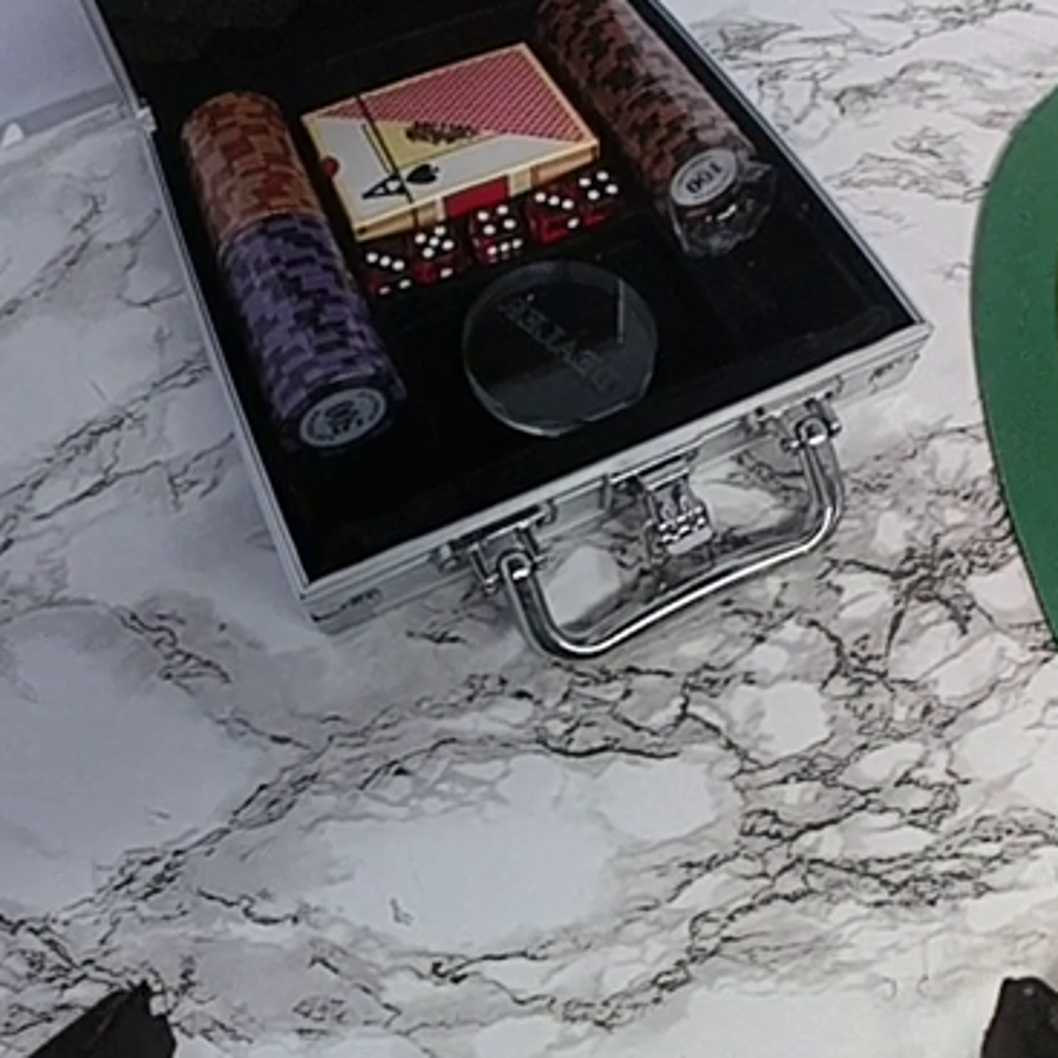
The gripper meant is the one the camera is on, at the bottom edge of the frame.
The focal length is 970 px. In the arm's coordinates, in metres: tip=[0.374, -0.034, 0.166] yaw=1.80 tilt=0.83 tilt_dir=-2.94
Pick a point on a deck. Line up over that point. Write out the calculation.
Deck: pixel (448, 128)
Going straight down, the gripper lands at: (563, 984)
Error right in the image ≈ -0.037 m
Error up in the image ≈ 0.274 m
Image right, in the arm's axes = (cos(yaw), sin(yaw)) = (cos(1.80), sin(1.80)) = (-0.227, 0.974)
Image up, in the arm's axes = (-sin(yaw), cos(yaw)) = (-0.974, -0.227)
Move = error right × image right + error up × image up = -0.037 × (-0.227, 0.974) + 0.274 × (-0.974, -0.227) = (-0.258, -0.098) m
Goal = tip + move = (0.374, -0.034) + (-0.258, -0.098) = (0.116, -0.132) m
Distance to move = √((-0.258)² + (-0.098)²) = 0.276 m
Lined up before moving (within 0.02 m)? 0.276 ≥ 0.02, so no
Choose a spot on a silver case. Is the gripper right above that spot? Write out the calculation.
Silver case: pixel (578, 505)
Going straight down, the gripper lands at: (563, 984)
Error right in the image ≈ 0.006 m
Error up in the image ≈ 0.130 m
Image right, in the arm's axes = (cos(yaw), sin(yaw)) = (cos(1.80), sin(1.80)) = (-0.227, 0.974)
Image up, in the arm's axes = (-sin(yaw), cos(yaw)) = (-0.974, -0.227)
Move = error right × image right + error up × image up = 0.006 × (-0.227, 0.974) + 0.130 × (-0.974, -0.227) = (-0.128, -0.024) m
Goal = tip + move = (0.374, -0.034) + (-0.128, -0.024) = (0.246, -0.058) m
Distance to move = √((-0.128)² + (-0.024)²) = 0.130 m
Lined up (within 0.02 m)? 0.130 ≥ 0.02, so no
